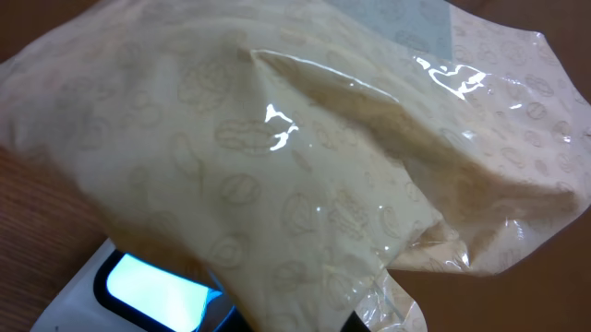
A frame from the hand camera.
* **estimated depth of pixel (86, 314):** 15.7 cm
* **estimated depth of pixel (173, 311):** 17.7 cm
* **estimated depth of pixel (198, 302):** 18.6 cm
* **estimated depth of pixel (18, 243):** 20.5 cm
